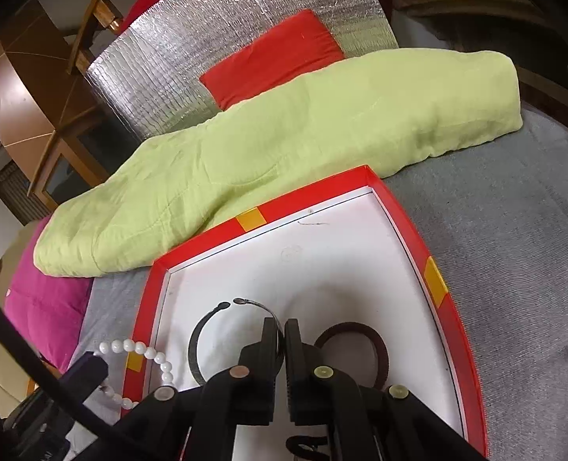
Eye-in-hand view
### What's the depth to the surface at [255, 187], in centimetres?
That's 25.8 centimetres.

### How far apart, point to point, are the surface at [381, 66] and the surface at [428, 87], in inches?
roughly 2.8 inches

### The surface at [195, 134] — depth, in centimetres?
44.9 centimetres, roughly.

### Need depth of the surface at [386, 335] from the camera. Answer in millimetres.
Close to 127 millimetres.

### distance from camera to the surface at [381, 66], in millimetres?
Somewhere near 226 millimetres.

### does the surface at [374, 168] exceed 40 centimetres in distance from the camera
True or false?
False.

